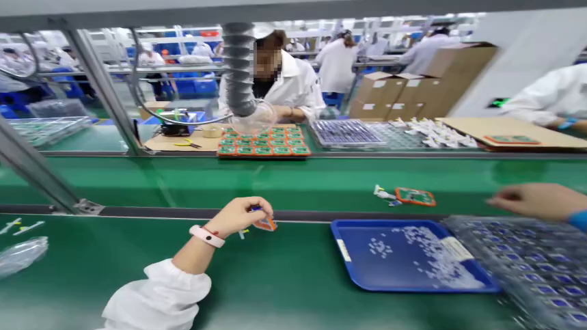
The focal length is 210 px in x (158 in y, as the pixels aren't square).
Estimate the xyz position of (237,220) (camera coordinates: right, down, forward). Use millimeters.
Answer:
(-83, 110, 302)

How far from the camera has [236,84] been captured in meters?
0.56

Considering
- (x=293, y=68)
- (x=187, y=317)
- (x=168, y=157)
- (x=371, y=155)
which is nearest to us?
(x=187, y=317)

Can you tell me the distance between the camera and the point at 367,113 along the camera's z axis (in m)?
3.02

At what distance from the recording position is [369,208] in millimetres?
1280

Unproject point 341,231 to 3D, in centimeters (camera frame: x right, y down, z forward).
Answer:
(9.3, 18.3, 45.6)

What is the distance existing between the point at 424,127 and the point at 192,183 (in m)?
1.07

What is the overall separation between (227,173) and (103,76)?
0.57 m

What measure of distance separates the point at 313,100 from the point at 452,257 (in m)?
0.94

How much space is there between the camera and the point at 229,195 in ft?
3.29

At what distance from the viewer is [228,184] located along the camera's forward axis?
932 millimetres

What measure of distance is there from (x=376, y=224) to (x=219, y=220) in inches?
13.92

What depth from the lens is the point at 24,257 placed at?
29.2 cm

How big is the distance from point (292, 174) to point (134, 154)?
2.244 ft

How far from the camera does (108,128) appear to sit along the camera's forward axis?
954 mm

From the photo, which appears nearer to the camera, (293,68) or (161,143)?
(161,143)

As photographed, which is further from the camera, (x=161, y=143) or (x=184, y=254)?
(x=161, y=143)

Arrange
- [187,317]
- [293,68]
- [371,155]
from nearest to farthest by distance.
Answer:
[187,317] < [371,155] < [293,68]

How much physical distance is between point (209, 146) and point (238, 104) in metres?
0.28

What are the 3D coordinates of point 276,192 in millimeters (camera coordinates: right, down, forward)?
(-89, 179, 1038)

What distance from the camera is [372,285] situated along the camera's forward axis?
0.36 meters

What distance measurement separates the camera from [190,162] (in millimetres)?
790

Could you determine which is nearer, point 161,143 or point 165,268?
point 165,268
